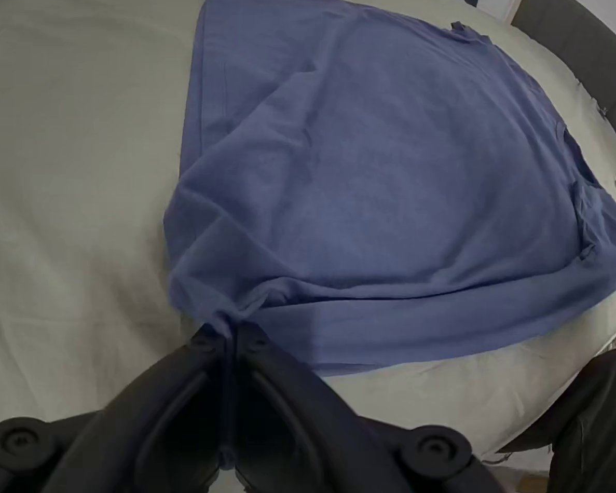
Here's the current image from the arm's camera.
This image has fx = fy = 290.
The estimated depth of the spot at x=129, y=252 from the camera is 14.2 cm.
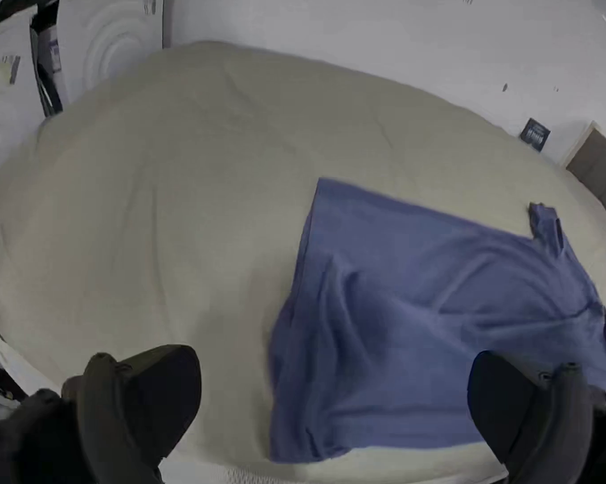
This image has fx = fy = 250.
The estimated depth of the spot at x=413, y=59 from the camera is 79.7 cm.
